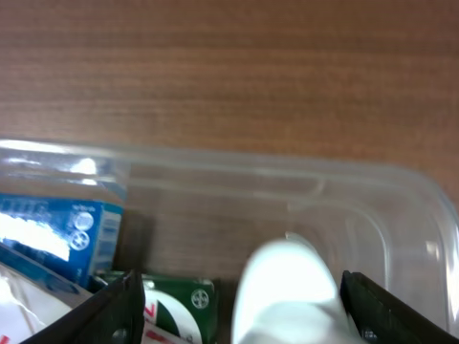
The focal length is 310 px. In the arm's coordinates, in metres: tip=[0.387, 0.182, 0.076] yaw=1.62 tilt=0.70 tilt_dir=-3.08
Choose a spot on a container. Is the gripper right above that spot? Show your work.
Container: pixel (213, 202)
Going straight down, the gripper lands at: (252, 271)
Error right in the image ~ -0.024 m
Error up in the image ~ 0.041 m
Image right, in the arm's axes = (cos(yaw), sin(yaw)) = (cos(1.62), sin(1.62)) = (-0.049, 0.999)
Image up, in the arm's axes = (-sin(yaw), cos(yaw)) = (-0.999, -0.049)
Move = error right * image right + error up * image up = -0.024 * (-0.049, 0.999) + 0.041 * (-0.999, -0.049) = (-0.040, -0.026) m
New position = tip + move = (0.387, 0.182) + (-0.040, -0.026) = (0.347, 0.156) m
Length of the move = sqrt((-0.040)**2 + (-0.026)**2) = 0.048 m
Lined up (within 0.02 m)? 0.048 >= 0.02, so no
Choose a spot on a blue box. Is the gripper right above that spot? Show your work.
Blue box: pixel (60, 230)
Going straight down, the gripper lands at: (252, 271)
Error right in the image ~ -0.095 m
Error up in the image ~ 0.020 m
Image right, in the arm's axes = (cos(yaw), sin(yaw)) = (cos(1.62), sin(1.62)) = (-0.049, 0.999)
Image up, in the arm's axes = (-sin(yaw), cos(yaw)) = (-0.999, -0.049)
Move = error right * image right + error up * image up = -0.095 * (-0.049, 0.999) + 0.020 * (-0.999, -0.049) = (-0.015, -0.096) m
New position = tip + move = (0.387, 0.182) + (-0.015, -0.096) = (0.372, 0.086) m
Length of the move = sqrt((-0.015)**2 + (-0.096)**2) = 0.097 m
Lined up (within 0.02 m)? 0.097 >= 0.02, so no
